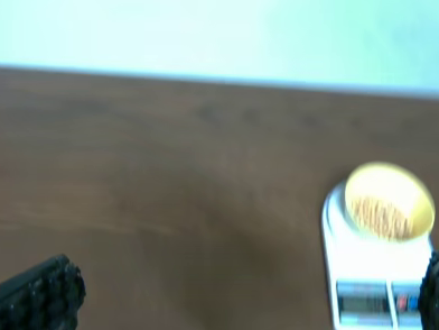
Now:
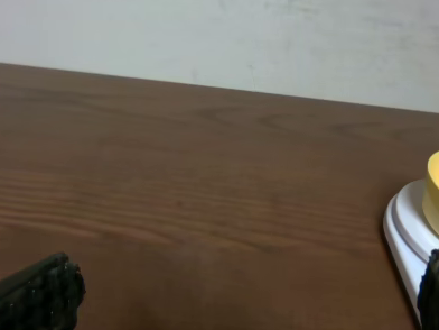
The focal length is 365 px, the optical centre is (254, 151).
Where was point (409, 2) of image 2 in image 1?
[370, 13]
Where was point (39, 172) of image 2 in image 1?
[92, 183]
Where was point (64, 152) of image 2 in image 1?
[104, 163]
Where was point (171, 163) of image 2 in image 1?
[179, 168]
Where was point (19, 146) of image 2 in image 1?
[73, 160]
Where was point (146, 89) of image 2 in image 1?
[154, 88]
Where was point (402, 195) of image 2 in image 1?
[335, 195]
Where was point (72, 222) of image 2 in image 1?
[121, 223]
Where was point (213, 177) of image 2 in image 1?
[209, 179]
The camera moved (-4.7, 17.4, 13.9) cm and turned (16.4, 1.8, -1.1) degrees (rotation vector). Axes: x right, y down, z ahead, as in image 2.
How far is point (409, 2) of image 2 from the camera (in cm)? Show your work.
Match in image 1: (370, 13)
Lens distortion: small
Corrected for the turn = (370, 13) rotated by (-16.4, -1.8, 1.1) degrees = (352, 126)
Disparity in y = 126 - 2 = 124 px
Pixels from centre = 126 - 151 = -25 px
Depth = (focal length * move down - pixels from centre * move ahead) / disparity = (365 * 17.4 - (-25) * 13.9) / 124 = (6351 - (-347.5)) / 124 = 6698.5 / 124 = 54.0 cm
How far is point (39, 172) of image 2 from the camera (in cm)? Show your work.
Match in image 1: (92, 183)
Lens distortion: small
Corrected for the turn = (92, 183) rotated by (-16.4, -1.8, 1.1) degrees = (64, 292)
Disparity in y = 292 - 172 = 120 px
Pixels from centre = 292 - 151 = 141 px
Depth = (focal length * move down - pixels from centre * move ahead) / disparity = (365 * 17.4 - 141 * 13.9) / 120 = (6351 - 1959.9) / 120 = 4391.1 / 120 = 36.6 cm
